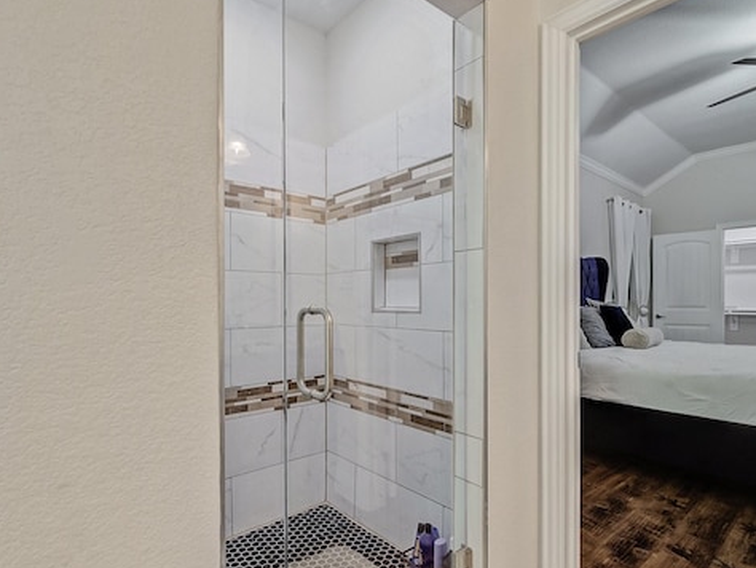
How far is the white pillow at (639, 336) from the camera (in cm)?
358.5
